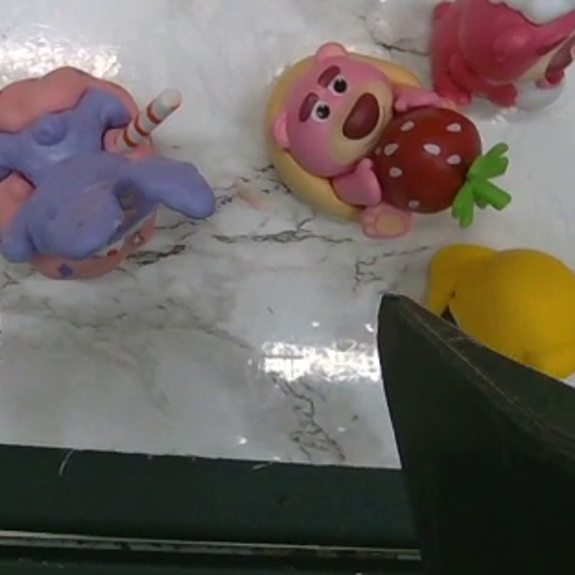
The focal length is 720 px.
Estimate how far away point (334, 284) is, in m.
0.250
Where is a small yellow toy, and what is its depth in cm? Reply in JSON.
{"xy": [518, 301], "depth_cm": 20.8}
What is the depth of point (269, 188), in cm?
24.5
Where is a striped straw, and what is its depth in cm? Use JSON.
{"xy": [166, 102], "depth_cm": 19.0}
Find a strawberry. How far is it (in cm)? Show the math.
Pixel: (434, 170)
Edge pixels: (376, 146), (494, 177)
Size in pixels = √((494 - 376)² + (177 - 146)²) = 122 px
Physical size ≈ 3.4 cm
Distance from the camera = focal length × physical size / size in pixels = 720 × 3.4 / 122 = 20.1 cm
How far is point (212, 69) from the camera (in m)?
0.240
